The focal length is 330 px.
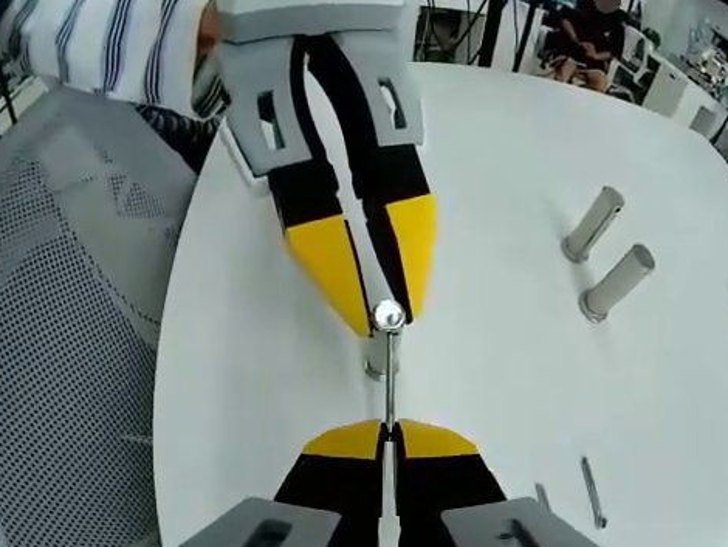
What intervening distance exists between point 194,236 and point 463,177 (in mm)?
226

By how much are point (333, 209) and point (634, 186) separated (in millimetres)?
383

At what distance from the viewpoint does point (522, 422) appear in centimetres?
15.6

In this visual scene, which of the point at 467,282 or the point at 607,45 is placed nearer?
the point at 467,282

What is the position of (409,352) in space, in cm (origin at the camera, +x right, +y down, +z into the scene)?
(2.6, 4.4, 18.1)

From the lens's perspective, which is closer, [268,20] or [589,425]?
[268,20]

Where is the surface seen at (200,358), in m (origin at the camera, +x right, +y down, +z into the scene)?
(-0.098, 0.051, 0.175)

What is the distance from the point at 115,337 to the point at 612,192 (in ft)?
1.185

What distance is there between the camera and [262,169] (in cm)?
10.8

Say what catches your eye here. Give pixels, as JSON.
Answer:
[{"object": "mesh chair", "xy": [27, 363]}, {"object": "cotter pin", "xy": [391, 375]}]

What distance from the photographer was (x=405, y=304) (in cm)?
12.7

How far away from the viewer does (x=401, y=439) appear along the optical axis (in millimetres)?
98

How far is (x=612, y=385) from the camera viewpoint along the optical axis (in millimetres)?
163

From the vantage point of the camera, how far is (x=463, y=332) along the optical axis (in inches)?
7.38

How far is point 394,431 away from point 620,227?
29.1 cm

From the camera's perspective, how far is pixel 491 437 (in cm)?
15.2

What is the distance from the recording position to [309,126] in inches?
4.62

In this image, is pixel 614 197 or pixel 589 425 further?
pixel 614 197
